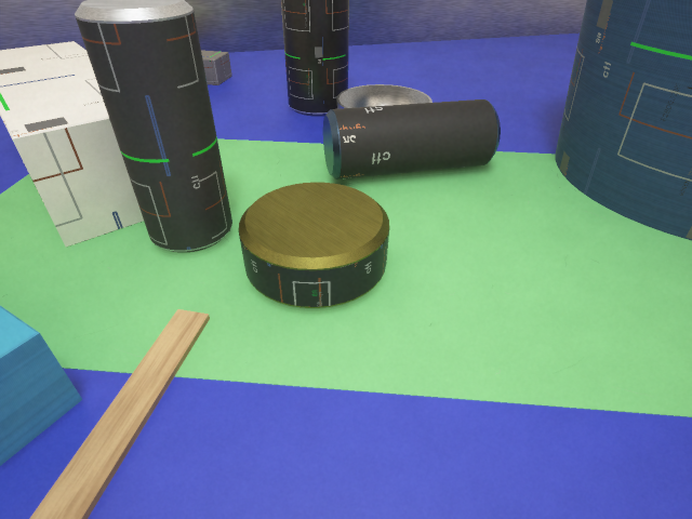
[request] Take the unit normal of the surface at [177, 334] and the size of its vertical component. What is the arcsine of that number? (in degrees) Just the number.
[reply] 90
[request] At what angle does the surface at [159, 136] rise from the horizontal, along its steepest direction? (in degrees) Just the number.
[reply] 90
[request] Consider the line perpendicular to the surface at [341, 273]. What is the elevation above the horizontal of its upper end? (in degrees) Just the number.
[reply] 0
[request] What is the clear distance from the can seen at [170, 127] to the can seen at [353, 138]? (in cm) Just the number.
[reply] 8
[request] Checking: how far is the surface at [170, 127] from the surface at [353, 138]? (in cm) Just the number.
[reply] 13
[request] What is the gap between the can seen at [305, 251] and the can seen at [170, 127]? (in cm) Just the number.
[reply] 2
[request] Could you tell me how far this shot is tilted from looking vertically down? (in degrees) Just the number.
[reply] 51
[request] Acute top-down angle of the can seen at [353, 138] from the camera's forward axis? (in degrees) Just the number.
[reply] 77
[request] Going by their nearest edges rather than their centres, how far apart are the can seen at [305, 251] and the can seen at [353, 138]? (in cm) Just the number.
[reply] 5
